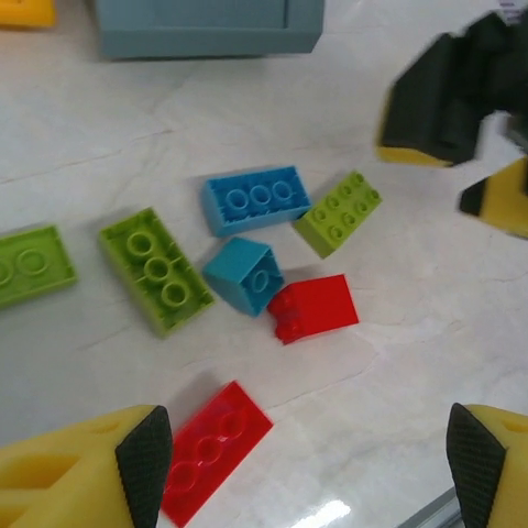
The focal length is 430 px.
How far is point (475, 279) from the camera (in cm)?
36.0
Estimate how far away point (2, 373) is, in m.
0.199
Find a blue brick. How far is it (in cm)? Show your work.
Location: (252, 200)
Endpoints: (205, 210), (303, 188)
Apparent span = √((303 - 205)² + (210 - 188)²) = 100 px
Actual span ≈ 6.6 cm
Distance = focal length × actual span / apparent span = 430 × 6.6 / 100 = 28.4 cm
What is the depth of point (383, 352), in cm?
29.5
